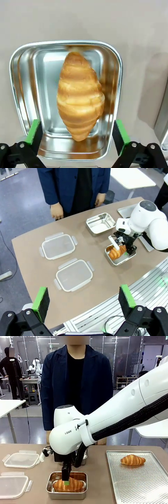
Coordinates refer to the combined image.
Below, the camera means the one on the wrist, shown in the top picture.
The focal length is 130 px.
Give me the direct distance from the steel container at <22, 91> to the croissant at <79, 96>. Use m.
approx. 0.076m

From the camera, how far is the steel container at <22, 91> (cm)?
approx. 15.5cm

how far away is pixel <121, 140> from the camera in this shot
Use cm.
approx. 10.1cm

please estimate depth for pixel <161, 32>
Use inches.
approx. 6.6in

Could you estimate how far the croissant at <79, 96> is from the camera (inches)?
approx. 6.1in

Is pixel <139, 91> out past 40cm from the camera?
no

